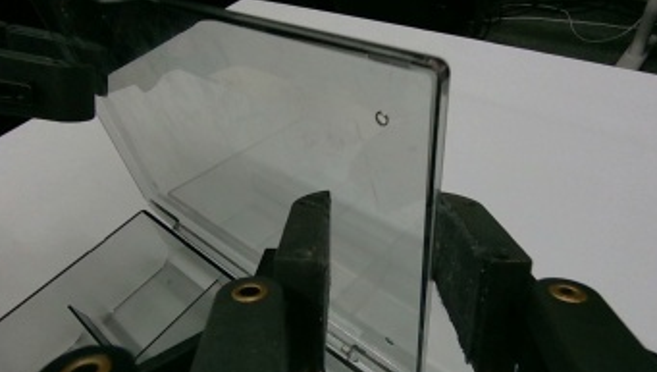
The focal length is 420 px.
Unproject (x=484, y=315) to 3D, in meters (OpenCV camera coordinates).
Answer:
(0.028, 0.023, 0.072)

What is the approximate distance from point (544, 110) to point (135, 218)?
0.950 feet

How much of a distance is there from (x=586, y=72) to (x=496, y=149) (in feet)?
0.399

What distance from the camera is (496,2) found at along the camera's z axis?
5.729ft

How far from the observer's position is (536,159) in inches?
10.89

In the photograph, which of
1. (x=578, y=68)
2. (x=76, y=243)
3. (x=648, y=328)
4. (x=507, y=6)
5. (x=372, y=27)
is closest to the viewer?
(x=648, y=328)

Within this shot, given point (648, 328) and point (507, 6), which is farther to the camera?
point (507, 6)

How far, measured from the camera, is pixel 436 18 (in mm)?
1594

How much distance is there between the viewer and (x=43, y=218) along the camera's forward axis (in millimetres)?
326

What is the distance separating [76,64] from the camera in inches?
6.73

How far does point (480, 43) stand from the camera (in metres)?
0.393

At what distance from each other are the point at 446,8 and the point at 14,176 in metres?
1.556

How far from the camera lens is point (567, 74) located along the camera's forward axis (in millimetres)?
337

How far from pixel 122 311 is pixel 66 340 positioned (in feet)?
0.099

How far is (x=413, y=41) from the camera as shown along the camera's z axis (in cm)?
41.8

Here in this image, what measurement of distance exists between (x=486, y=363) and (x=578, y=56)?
5.404 ft

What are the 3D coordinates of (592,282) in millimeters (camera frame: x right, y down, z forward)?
(138, 50, 210)

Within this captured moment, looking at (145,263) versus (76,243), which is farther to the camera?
(76,243)

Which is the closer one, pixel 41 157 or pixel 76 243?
pixel 76 243

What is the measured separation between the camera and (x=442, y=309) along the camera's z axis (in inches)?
8.47

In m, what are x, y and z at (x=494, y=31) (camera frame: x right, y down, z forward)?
(0.648, -0.601, 1.622)

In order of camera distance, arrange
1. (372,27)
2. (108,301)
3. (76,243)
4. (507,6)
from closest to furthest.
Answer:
(108,301) → (76,243) → (372,27) → (507,6)

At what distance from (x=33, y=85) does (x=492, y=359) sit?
181mm
